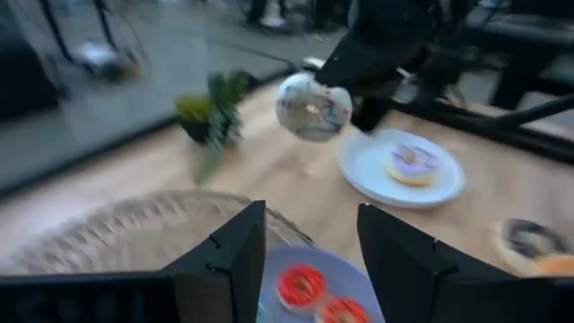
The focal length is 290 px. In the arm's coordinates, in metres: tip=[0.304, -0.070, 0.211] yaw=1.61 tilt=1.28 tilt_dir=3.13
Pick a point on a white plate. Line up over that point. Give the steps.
White plate: pixel (365, 151)
Spot straight below the gripper: below the image
Offset right in the image ≈ 0.161 m
Offset up in the image ≈ 0.368 m
Image right, in the arm's axes = (cos(yaw), sin(yaw)) = (cos(1.61), sin(1.61)) = (-0.039, 0.999)
Image up, in the arm's axes = (-sin(yaw), cos(yaw)) = (-0.999, -0.039)
Move = offset right · image right + offset up · image up = 0.161 · (-0.039, 0.999) + 0.368 · (-0.999, -0.039) = (-0.374, 0.146) m
Goal = tip + move = (0.304, -0.070) + (-0.374, 0.146) = (-0.070, 0.076) m
Length of the move = √((-0.374)² + 0.146²) = 0.401 m
Lined up before the move (within 0.02 m)? 0.401 ≥ 0.02, so no
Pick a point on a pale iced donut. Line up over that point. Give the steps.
Pale iced donut: pixel (314, 107)
Spot straight below the gripper: below the image
Offset right in the image ≈ 0.005 m
Offset up in the image ≈ 0.090 m
Image right, in the arm's axes = (cos(yaw), sin(yaw)) = (cos(1.61), sin(1.61)) = (-0.039, 0.999)
Image up, in the arm's axes = (-sin(yaw), cos(yaw)) = (-0.999, -0.039)
Move = offset right · image right + offset up · image up = 0.005 · (-0.039, 0.999) + 0.090 · (-0.999, -0.039) = (-0.090, 0.001) m
Goal = tip + move = (0.304, -0.070) + (-0.090, 0.001) = (0.214, -0.069) m
Length of the move = √((-0.090)² + 0.001²) = 0.090 m
Lined up before the move (within 0.02 m)? 0.090 ≥ 0.02, so no
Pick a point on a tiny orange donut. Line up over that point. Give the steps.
Tiny orange donut: pixel (301, 281)
Spot straight below the gripper: below the image
Offset right in the image ≈ 0.032 m
Offset up in the image ≈ 0.091 m
Image right, in the arm's axes = (cos(yaw), sin(yaw)) = (cos(1.61), sin(1.61)) = (-0.039, 0.999)
Image up, in the arm's axes = (-sin(yaw), cos(yaw)) = (-0.999, -0.039)
Move = offset right · image right + offset up · image up = 0.032 · (-0.039, 0.999) + 0.091 · (-0.999, -0.039) = (-0.092, 0.028) m
Goal = tip + move = (0.304, -0.070) + (-0.092, 0.028) = (0.212, -0.042) m
Length of the move = √((-0.092)² + 0.028²) = 0.096 m
Lined up before the move (within 0.02 m)? 0.096 ≥ 0.02, so no
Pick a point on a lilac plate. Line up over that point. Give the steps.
Lilac plate: pixel (347, 281)
Spot straight below the gripper: below the image
Offset right in the image ≈ 0.081 m
Offset up in the image ≈ 0.095 m
Image right, in the arm's axes = (cos(yaw), sin(yaw)) = (cos(1.61), sin(1.61)) = (-0.039, 0.999)
Image up, in the arm's axes = (-sin(yaw), cos(yaw)) = (-0.999, -0.039)
Move = offset right · image right + offset up · image up = 0.081 · (-0.039, 0.999) + 0.095 · (-0.999, -0.039) = (-0.098, 0.077) m
Goal = tip + move = (0.304, -0.070) + (-0.098, 0.077) = (0.206, 0.007) m
Length of the move = √((-0.098)² + 0.077²) = 0.125 m
Lined up before the move (within 0.02 m)? 0.125 ≥ 0.02, so no
